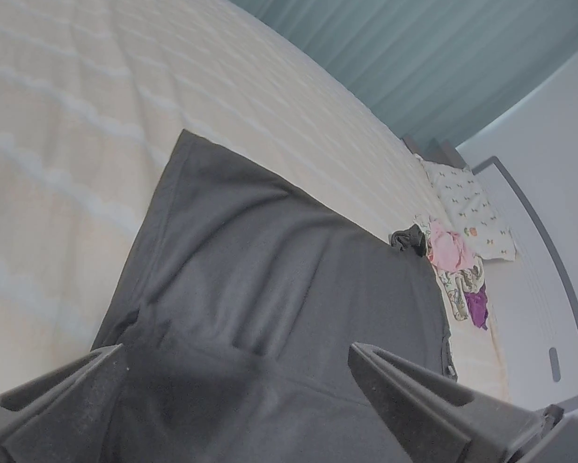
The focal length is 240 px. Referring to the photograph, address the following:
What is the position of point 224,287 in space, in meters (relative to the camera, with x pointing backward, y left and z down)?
(-0.175, 0.047, 0.042)

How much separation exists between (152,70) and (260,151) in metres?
0.179

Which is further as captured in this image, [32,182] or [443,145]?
[443,145]

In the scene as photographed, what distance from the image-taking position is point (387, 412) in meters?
0.070

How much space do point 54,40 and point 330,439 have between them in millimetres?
519

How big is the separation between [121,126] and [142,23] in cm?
30.7

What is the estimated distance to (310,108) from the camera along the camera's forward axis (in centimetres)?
54.5

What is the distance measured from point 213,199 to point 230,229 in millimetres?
30

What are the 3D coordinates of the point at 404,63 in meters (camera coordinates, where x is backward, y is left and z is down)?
(-1.288, -0.756, -1.010)

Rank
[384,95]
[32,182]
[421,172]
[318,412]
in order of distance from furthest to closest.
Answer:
[384,95], [421,172], [318,412], [32,182]

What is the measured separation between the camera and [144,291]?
0.131m

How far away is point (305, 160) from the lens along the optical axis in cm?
37.9

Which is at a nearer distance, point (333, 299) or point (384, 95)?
point (333, 299)

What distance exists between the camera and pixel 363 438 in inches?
7.72

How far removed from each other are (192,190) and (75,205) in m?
0.095

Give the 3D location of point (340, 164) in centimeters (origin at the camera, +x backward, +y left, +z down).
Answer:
(-47.6, -10.4, -13.0)

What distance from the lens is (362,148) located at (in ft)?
2.138

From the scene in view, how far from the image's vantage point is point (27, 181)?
10.3 cm

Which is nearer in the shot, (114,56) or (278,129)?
(114,56)

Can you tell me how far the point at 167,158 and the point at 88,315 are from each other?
15.1 cm

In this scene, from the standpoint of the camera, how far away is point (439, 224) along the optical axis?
2.294 feet

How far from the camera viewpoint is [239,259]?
197mm

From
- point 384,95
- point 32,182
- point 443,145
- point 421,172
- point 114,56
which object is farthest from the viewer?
point 443,145
